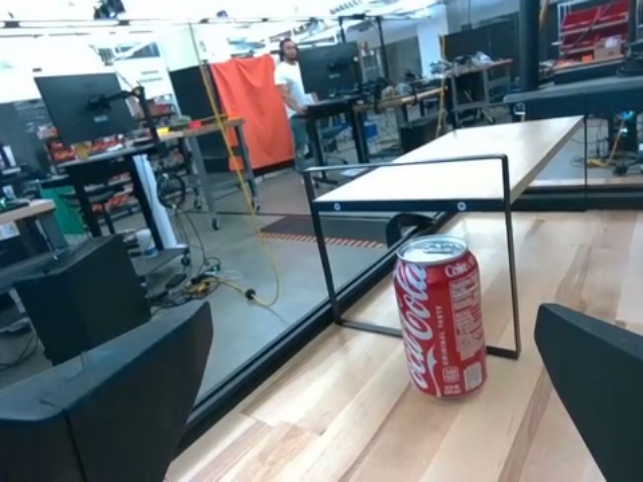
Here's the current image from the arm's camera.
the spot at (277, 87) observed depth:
16.1 feet.
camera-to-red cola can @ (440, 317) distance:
1.0 feet.
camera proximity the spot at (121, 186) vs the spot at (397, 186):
The spot at (397, 186).
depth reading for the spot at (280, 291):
8.8 feet.
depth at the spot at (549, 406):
1.0 feet.
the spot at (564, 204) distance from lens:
2.2 feet.
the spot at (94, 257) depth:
7.5 feet.
